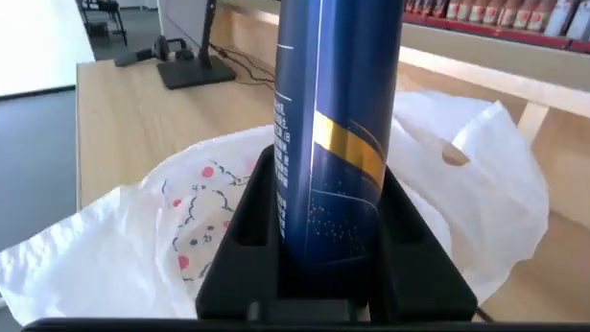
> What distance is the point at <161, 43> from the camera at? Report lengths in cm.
89.1 centimeters
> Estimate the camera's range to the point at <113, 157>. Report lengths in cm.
50.3 centimeters
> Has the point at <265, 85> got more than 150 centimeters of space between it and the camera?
nope
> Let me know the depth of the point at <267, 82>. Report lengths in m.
0.871 meters
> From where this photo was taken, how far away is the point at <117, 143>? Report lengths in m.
0.541 meters
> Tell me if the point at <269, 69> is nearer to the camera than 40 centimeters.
nope
